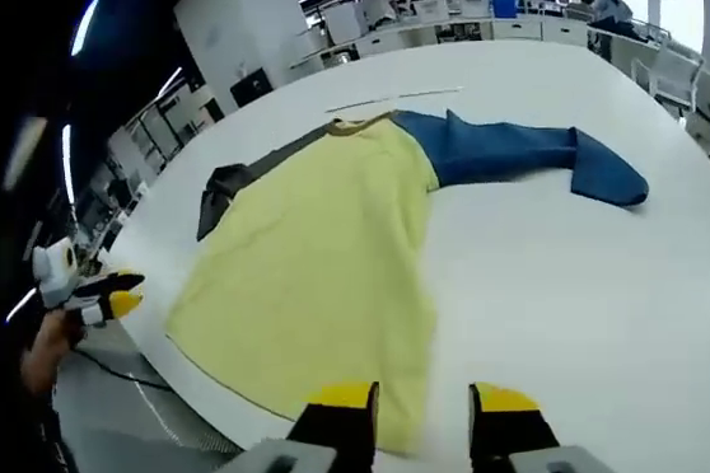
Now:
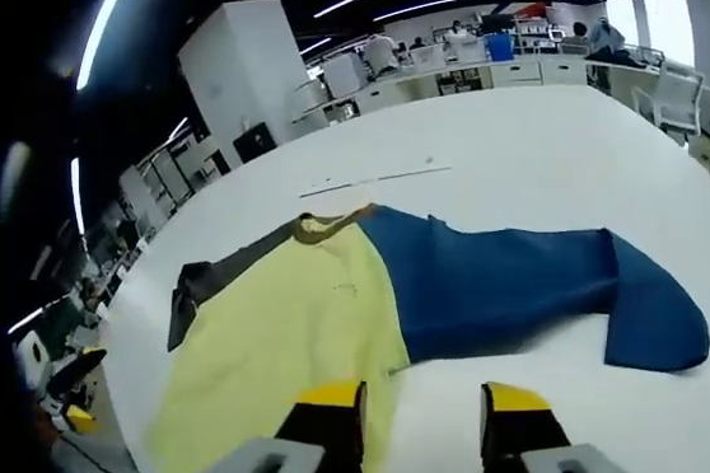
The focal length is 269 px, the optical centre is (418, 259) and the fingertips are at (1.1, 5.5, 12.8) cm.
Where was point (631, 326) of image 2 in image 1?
[588, 175]
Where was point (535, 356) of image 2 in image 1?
[522, 185]
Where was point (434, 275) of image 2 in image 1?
[454, 144]
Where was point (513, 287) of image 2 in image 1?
[507, 149]
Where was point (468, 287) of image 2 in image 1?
[477, 148]
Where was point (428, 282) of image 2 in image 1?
[449, 147]
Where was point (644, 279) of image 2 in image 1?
[597, 152]
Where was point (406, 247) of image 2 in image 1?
[430, 130]
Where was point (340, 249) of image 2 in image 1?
[373, 135]
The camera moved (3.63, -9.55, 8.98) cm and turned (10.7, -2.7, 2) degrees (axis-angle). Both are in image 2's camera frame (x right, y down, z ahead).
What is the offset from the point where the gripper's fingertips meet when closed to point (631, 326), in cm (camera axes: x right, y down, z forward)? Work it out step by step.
Same point in image 1: (588, 175)
Lens distortion: too large to triangulate
Estimated depth ≈ 13.8 cm
Right of the camera ≈ 14.7 cm
Down from the camera ≈ 4.6 cm
From the fingertips = (right, down, depth) - fingertips = (14.7, 4.6, 13.8) - (1.1, 5.5, 12.8) = (13.6, -0.9, 1.0) cm
Would closing now pinch that exact spot? no
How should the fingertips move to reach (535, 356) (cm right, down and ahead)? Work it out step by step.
Same point in image 1: (522, 185)
Lens distortion: too large to triangulate
Estimated depth ≈ 15.7 cm
Right of the camera ≈ 7.7 cm
Down from the camera ≈ 6.4 cm
From the fingertips = (right, down, depth) - fingertips = (7.7, 6.4, 15.7) - (1.1, 5.5, 12.8) = (6.6, 0.9, 2.9) cm
Would closing now pinch that exact spot? no
